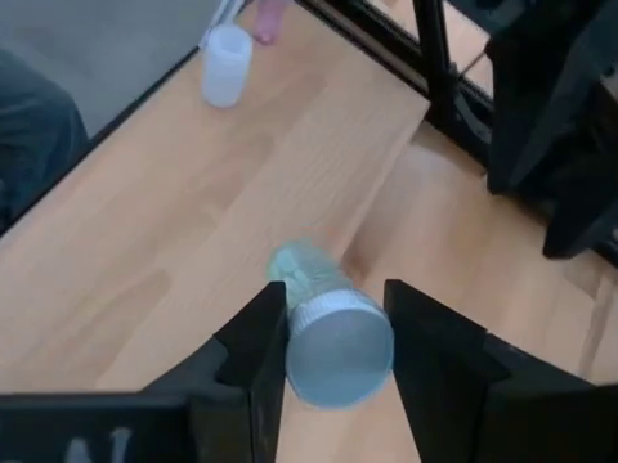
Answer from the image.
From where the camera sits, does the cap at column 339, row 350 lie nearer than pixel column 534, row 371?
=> no
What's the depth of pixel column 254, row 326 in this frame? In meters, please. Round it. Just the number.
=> 0.08
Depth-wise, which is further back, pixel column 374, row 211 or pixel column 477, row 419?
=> pixel column 374, row 211
